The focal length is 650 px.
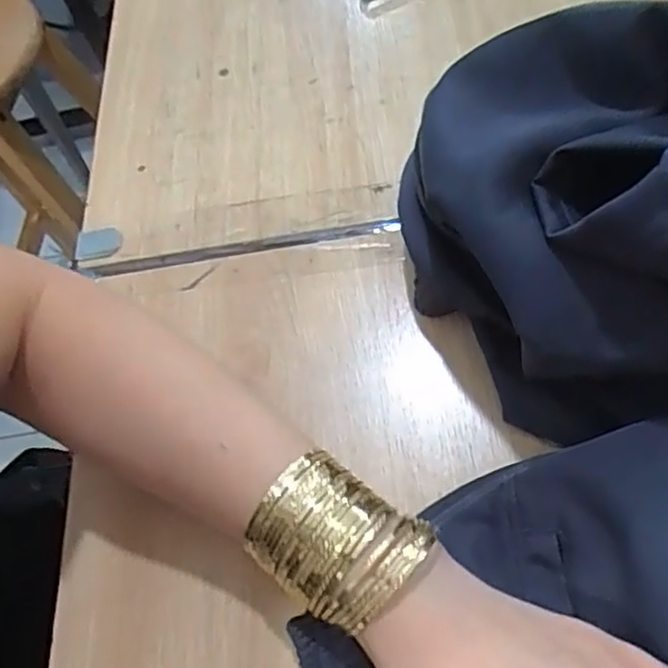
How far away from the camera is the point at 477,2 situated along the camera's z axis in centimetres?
49.2

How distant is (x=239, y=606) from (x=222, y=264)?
0.638ft

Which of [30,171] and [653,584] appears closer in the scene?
[653,584]

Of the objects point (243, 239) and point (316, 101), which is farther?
point (316, 101)

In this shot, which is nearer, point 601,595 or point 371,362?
point 601,595

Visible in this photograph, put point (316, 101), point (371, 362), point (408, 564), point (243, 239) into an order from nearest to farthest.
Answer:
1. point (408, 564)
2. point (371, 362)
3. point (243, 239)
4. point (316, 101)

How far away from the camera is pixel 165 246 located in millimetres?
422

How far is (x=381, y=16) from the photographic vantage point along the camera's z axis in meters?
0.50

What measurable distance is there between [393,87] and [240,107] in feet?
0.36

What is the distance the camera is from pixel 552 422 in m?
0.32

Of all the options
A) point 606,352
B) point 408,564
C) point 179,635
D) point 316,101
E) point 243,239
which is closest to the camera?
point 408,564

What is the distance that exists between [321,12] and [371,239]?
23.6 cm

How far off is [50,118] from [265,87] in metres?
1.23

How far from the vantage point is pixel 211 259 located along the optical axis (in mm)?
413

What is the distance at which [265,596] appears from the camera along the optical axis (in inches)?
12.45

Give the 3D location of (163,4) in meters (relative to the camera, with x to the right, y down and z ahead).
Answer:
(-0.145, -0.285, 0.576)

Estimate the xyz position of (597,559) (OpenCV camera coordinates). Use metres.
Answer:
(0.115, 0.098, 0.277)

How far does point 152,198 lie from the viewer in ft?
1.46

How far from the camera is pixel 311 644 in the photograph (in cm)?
27.6

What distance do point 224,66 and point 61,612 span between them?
1.250 ft

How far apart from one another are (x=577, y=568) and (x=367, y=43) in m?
0.40

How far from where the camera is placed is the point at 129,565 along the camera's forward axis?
332mm

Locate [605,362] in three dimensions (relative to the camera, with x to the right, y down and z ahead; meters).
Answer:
(0.120, 0.012, 0.277)
